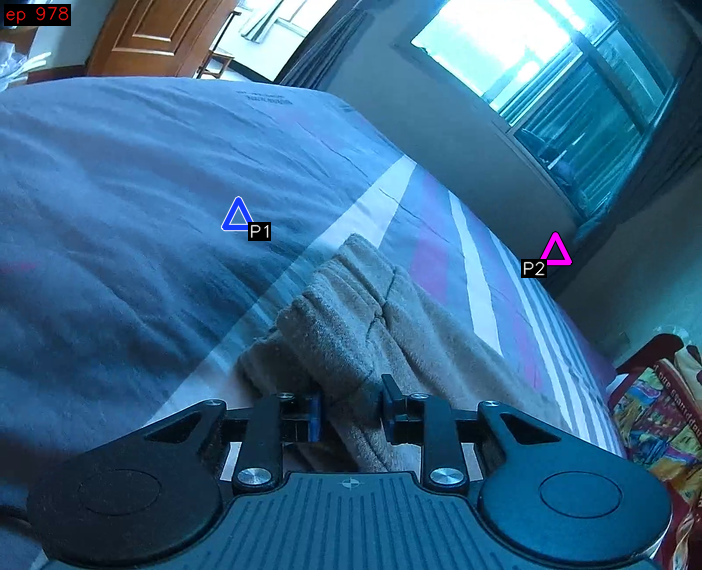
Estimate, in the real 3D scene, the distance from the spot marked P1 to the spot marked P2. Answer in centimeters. 215.1
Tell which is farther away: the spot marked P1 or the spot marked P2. spot marked P2
